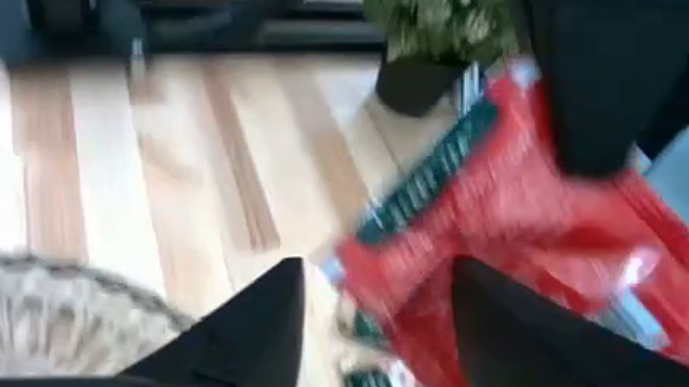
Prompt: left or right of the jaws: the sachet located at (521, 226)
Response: Right.

